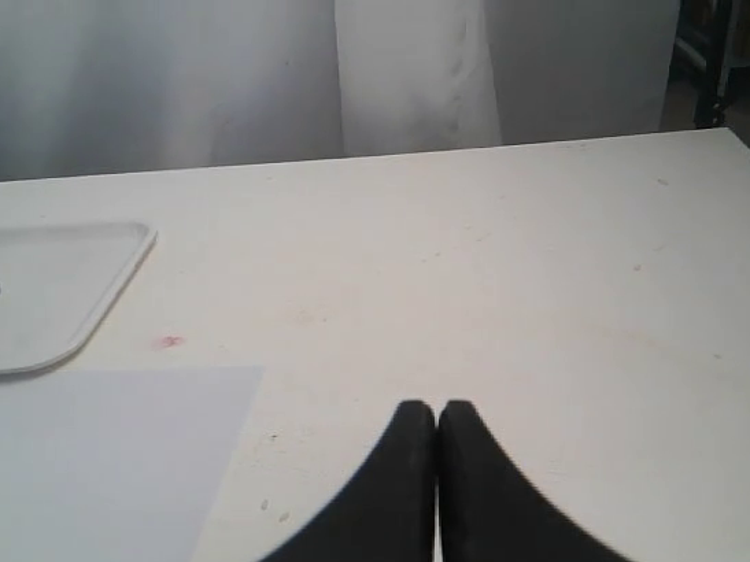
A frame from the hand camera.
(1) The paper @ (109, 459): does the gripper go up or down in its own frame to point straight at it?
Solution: down
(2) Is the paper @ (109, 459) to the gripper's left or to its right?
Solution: left
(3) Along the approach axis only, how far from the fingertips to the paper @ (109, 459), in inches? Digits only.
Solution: 8.2
